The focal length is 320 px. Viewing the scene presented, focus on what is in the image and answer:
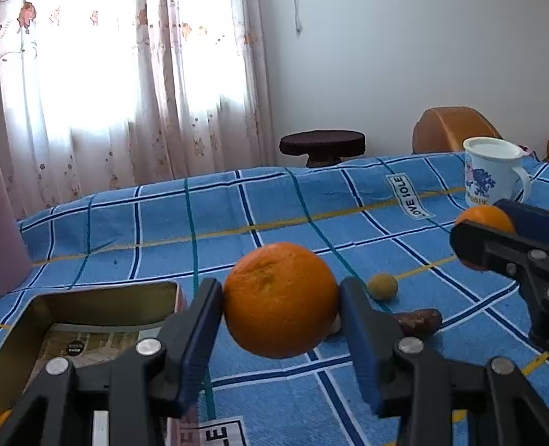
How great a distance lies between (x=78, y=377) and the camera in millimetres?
67

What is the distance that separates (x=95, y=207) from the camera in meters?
0.423

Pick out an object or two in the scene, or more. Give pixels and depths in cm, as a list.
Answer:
- open gold tin box [101,302]: 23.9 cm

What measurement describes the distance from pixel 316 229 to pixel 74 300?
29.1 cm

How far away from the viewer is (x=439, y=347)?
203 millimetres

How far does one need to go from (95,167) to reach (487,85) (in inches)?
104.11

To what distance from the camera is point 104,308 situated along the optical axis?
24.2 cm

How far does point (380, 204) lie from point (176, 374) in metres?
0.413

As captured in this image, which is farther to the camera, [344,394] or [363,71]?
[363,71]

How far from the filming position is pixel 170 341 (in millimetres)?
82

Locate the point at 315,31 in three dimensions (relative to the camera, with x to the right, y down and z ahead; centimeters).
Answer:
(32.6, -153.4, 221.5)

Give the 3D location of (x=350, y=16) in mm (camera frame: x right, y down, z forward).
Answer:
(596, -1610, 2077)

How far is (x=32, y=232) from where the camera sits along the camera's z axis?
40.8cm

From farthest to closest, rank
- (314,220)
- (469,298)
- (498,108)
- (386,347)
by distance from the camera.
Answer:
(498,108) > (314,220) > (469,298) > (386,347)

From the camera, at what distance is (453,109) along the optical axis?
4.403ft

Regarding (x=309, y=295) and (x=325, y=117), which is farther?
(x=325, y=117)

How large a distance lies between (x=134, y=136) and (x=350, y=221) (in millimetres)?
1227

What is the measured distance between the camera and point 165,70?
1374mm
